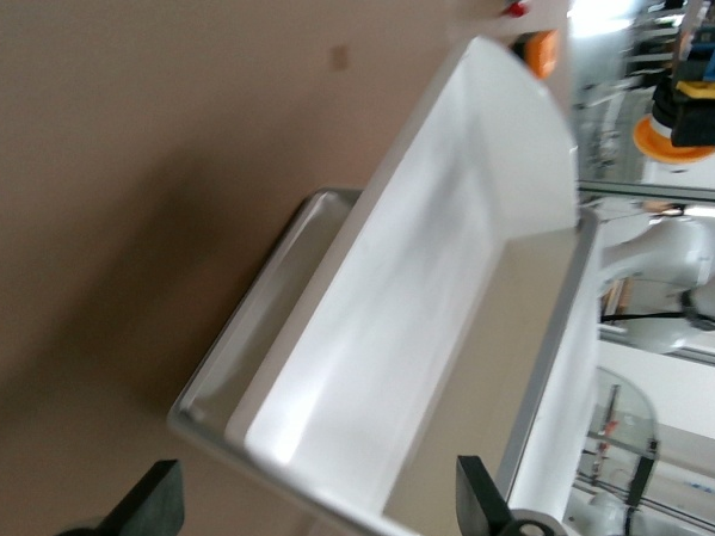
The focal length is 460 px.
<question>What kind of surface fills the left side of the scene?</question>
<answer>It is a plain, smooth brown surface.</answer>
<question>Forward distance along the gripper's pointing direction, fingertips to the spot at pixel 442,275?</question>
<answer>Roughly 0.209 m.</answer>
<question>Compute the lateral displacement of the spot at pixel 442,275 from the center of the fingertips.</question>
<answer>Right by 0.082 m.</answer>
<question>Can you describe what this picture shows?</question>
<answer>A tilted wrist-camera view shows an empty white open container by a grey-rimmed tray on a brown surface, with dark gripper fingers at the bottom and robotic equipment in the background at right.</answer>
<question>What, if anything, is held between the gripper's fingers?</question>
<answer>Nothing is clearly held, as the two dark fingers are spread apart.</answer>
